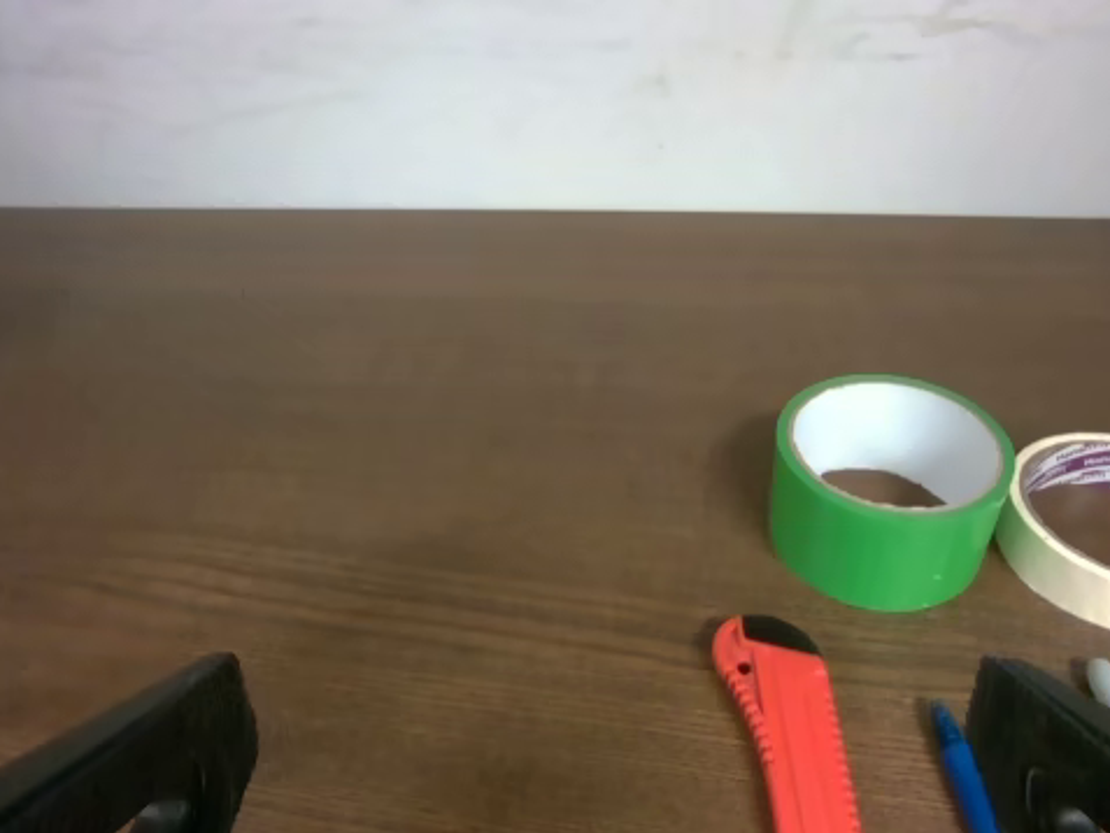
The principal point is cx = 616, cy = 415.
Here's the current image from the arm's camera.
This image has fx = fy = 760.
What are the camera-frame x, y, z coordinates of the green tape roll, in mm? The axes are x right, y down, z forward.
(99, 51, 273)
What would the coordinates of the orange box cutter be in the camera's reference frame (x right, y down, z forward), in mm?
(52, 82, 261)
